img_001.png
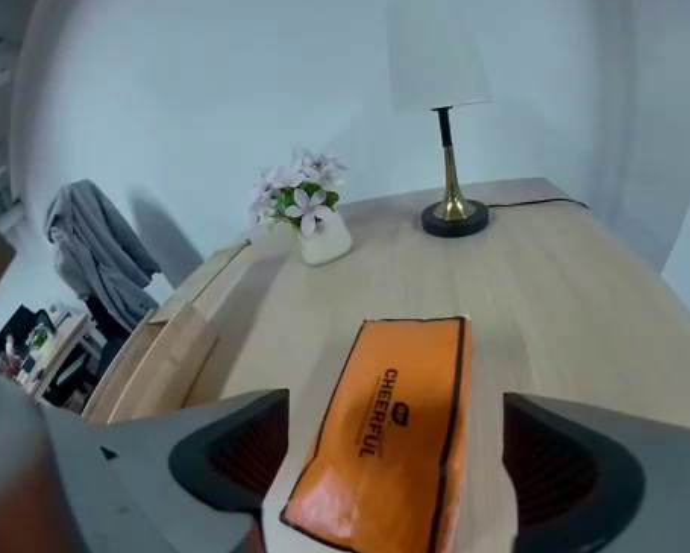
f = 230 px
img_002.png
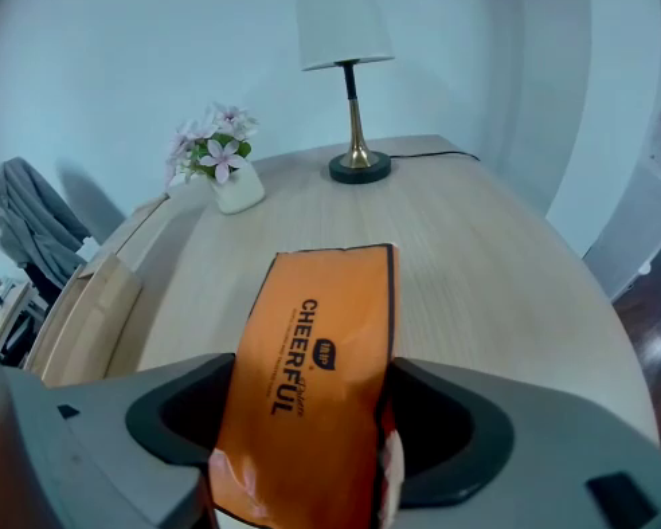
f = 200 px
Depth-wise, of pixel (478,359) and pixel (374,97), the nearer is pixel (478,359).
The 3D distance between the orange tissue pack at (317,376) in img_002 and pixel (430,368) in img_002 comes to 4.8 centimeters.
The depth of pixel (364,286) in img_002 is 10.8 centimeters.
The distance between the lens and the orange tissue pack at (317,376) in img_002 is 8.5 centimeters.
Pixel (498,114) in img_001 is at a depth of 43.2 centimeters.
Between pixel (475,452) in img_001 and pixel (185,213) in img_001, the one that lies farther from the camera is pixel (185,213) in img_001.
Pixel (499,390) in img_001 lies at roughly 15.5 centimeters from the camera.
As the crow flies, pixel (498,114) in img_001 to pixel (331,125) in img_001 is 44.5 centimeters.
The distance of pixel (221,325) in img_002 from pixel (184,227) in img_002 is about 29.8 centimeters.
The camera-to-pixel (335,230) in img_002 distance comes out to 28.7 centimeters.
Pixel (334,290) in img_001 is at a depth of 36.0 centimeters.
